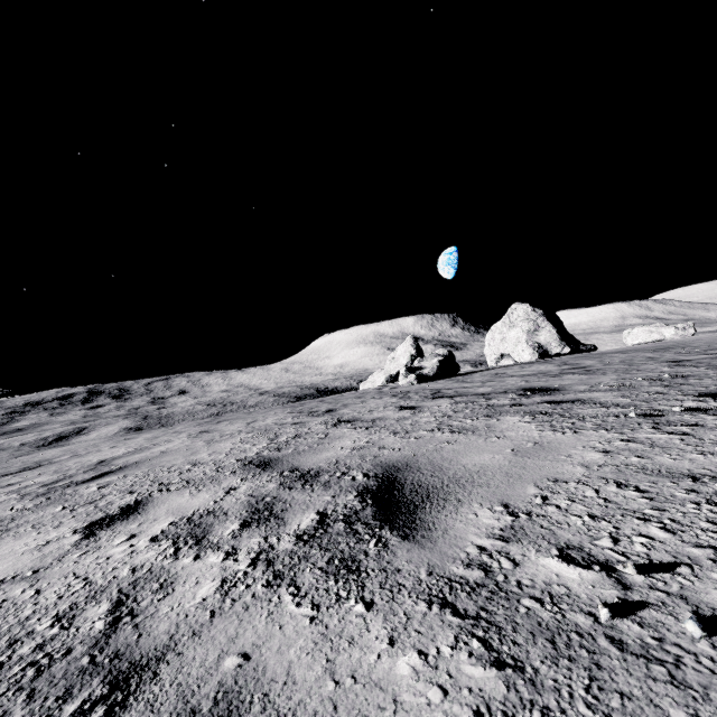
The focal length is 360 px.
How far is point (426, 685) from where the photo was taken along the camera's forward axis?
773mm

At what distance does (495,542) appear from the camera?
128 cm

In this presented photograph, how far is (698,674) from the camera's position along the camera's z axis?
708 millimetres

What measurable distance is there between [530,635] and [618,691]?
19cm

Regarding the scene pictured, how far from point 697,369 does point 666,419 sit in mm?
3247

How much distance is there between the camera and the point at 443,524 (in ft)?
4.80

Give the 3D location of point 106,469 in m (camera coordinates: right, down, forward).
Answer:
(-3.31, 1.47, 4.71)

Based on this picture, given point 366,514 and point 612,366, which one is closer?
point 366,514

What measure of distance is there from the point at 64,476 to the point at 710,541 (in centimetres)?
635

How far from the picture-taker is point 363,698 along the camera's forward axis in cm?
76

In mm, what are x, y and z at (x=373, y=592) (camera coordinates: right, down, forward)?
(47, 723, 1109)

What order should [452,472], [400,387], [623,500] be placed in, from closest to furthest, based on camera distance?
[623,500]
[452,472]
[400,387]

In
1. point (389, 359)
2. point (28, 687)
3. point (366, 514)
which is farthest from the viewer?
point (389, 359)

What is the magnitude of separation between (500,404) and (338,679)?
3.99 metres

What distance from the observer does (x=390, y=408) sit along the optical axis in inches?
243

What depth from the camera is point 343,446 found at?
3457mm

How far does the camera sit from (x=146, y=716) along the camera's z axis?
812 mm

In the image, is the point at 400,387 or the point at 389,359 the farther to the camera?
the point at 389,359

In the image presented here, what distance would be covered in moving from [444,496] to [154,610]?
1.25 meters

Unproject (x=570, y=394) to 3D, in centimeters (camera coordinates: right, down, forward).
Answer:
(251, 43, 423)

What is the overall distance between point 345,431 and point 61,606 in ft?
10.3

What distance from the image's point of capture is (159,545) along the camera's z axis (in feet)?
5.92
